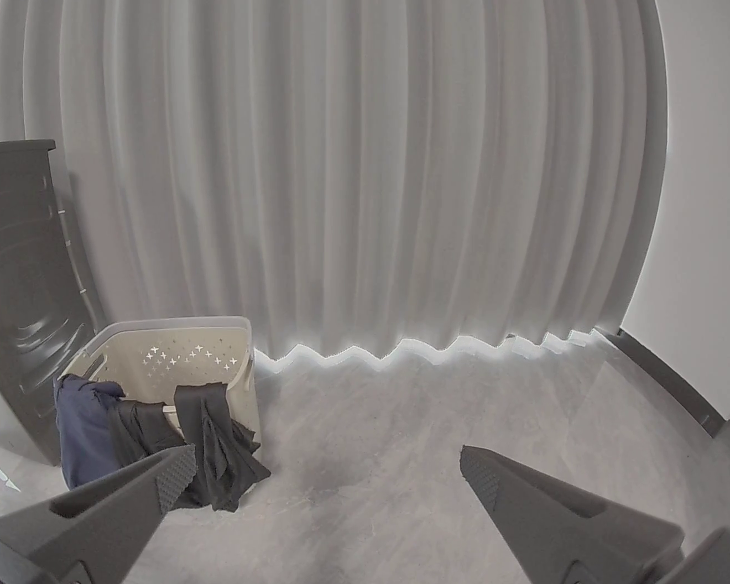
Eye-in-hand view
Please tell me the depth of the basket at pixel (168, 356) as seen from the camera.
Roughly 59.7 centimeters.
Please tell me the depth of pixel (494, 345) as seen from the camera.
Roughly 113.5 centimeters.
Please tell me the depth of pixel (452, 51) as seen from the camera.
Roughly 71.6 centimeters.
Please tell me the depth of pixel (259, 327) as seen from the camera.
Roughly 94.6 centimeters.
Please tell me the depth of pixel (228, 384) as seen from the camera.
Roughly 40.6 centimeters.
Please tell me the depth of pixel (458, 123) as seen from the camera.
Roughly 80.5 centimeters.
